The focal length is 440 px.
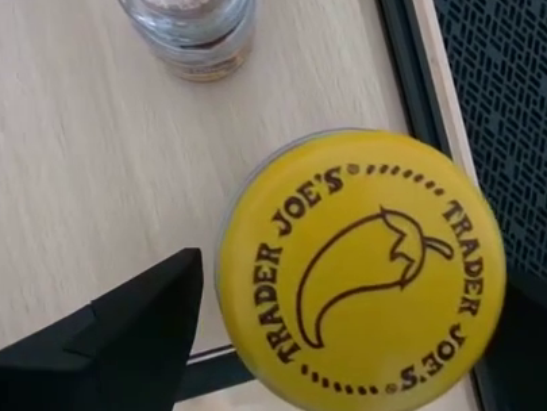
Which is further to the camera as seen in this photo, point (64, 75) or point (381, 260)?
point (64, 75)

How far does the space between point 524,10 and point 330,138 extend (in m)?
0.53

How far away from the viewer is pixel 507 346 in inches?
3.34

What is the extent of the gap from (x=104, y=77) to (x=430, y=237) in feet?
0.48

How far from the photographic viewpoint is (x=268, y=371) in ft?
0.23

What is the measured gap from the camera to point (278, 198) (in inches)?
2.69

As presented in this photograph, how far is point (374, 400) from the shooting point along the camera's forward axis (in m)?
0.07

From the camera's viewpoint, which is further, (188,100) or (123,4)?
(188,100)

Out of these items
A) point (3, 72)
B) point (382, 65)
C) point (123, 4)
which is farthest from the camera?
point (382, 65)

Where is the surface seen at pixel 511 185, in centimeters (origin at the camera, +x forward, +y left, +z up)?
(47.8, -26.7, 2.2)

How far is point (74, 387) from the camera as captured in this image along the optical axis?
56mm

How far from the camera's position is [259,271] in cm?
6.9

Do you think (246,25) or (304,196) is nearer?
(304,196)

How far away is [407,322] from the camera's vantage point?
7.0cm

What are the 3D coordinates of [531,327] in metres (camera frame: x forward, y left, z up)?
(0.078, -0.047, -0.022)

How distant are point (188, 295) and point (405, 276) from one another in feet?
0.15

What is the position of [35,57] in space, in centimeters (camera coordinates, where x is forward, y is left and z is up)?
(17.0, 9.1, 5.7)

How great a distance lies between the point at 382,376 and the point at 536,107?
0.51 metres

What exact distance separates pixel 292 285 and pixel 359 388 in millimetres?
20

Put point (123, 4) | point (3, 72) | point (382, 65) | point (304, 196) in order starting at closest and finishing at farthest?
point (304, 196) < point (123, 4) < point (3, 72) < point (382, 65)

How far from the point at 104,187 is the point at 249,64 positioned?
0.245 ft

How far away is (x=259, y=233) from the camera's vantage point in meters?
0.07

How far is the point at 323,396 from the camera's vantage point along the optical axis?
71 millimetres
